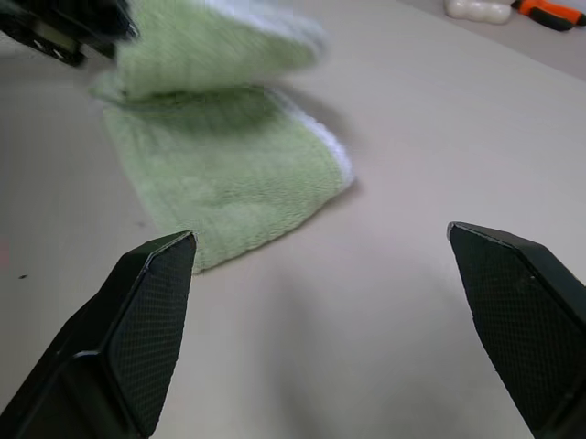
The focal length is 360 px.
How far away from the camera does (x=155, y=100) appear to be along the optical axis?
10.67 inches

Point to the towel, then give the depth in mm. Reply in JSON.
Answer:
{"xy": [229, 175], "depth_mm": 230}

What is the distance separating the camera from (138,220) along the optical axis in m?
0.206

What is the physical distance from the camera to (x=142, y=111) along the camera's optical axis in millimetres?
271

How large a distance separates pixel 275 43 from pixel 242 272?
5.09 inches

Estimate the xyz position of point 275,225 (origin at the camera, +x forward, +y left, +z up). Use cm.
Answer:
(20.4, 0.8, -0.4)

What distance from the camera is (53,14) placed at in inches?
6.71

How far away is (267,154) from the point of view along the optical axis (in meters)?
0.242

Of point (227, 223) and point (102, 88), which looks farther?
point (102, 88)

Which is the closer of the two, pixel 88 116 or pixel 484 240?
pixel 484 240

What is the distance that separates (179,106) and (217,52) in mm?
78

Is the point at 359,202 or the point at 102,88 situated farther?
the point at 102,88

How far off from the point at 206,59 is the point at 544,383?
0.690 feet

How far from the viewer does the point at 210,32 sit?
0.197 metres

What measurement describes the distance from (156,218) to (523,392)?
0.614ft

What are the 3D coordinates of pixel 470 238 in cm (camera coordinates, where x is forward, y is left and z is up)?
(9.3, -4.6, -0.5)

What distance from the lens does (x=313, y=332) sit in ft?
0.534

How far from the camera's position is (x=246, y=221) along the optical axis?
0.673 feet
